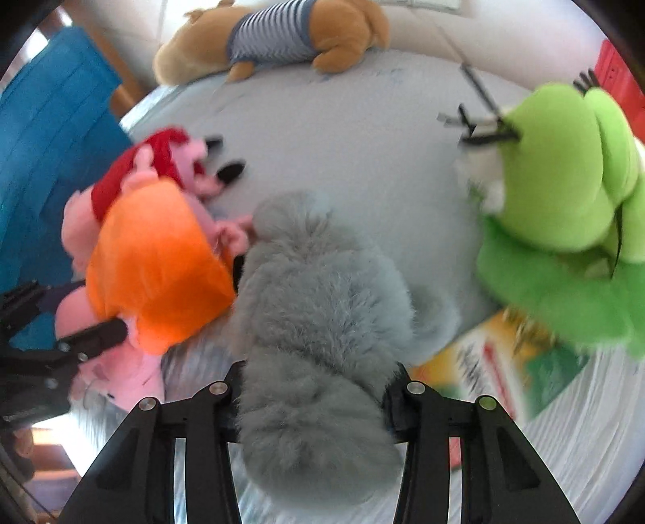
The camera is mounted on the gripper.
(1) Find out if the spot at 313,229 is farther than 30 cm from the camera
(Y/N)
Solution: N
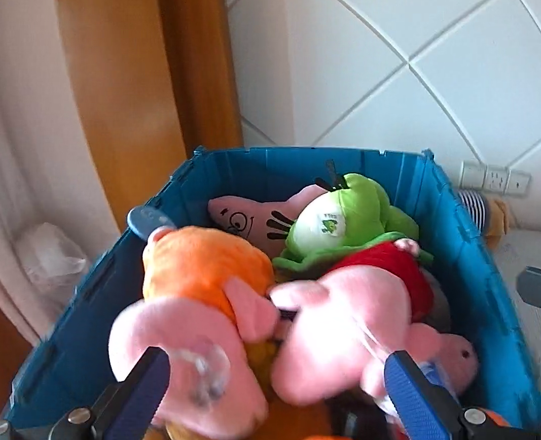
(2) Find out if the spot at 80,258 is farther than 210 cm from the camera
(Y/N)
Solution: N
